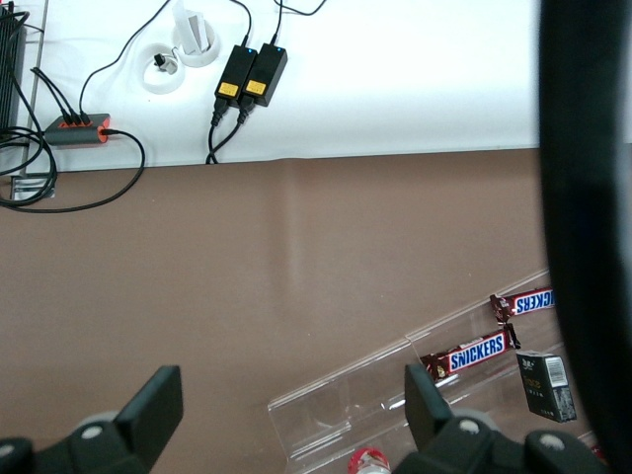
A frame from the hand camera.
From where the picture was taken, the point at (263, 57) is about 66cm away.
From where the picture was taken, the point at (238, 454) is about 54cm away.
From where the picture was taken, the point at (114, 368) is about 57cm away.
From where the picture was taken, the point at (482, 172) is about 68cm away.
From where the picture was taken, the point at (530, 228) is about 63cm away.
